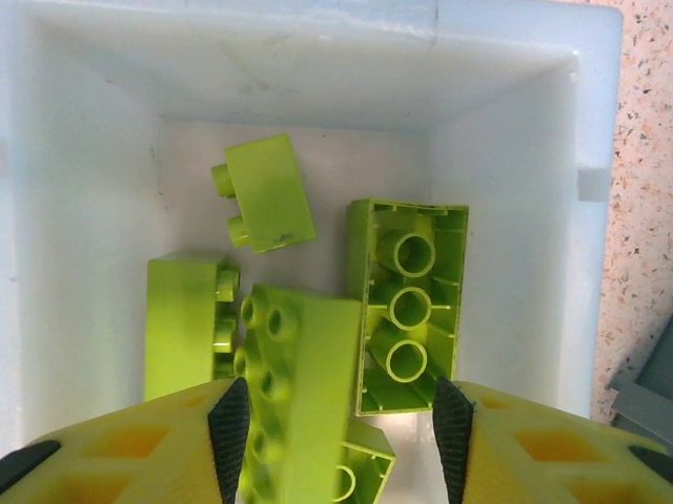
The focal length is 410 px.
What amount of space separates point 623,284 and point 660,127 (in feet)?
0.222

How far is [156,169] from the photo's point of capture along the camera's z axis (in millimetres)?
141

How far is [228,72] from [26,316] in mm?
65

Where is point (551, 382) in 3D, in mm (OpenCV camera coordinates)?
(51, 31, 96)

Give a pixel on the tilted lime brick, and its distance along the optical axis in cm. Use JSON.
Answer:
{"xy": [305, 390], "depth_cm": 11.3}

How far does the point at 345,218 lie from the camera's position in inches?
6.03

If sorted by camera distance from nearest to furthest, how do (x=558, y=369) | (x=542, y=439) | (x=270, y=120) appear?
(x=542, y=439) < (x=558, y=369) < (x=270, y=120)

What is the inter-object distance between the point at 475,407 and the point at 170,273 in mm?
87

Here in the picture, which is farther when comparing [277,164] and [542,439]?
[277,164]

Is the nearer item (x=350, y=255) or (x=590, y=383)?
(x=590, y=383)

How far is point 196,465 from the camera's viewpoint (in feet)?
0.204

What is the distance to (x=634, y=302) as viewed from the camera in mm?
175

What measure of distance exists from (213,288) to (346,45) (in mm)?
73

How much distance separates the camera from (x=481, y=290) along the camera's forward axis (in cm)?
12.6

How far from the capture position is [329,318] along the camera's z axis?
0.113 metres

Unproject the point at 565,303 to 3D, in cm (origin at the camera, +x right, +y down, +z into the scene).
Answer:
(5.1, 1.2, 9.1)

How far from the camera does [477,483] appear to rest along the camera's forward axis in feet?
0.221

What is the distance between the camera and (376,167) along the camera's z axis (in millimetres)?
154
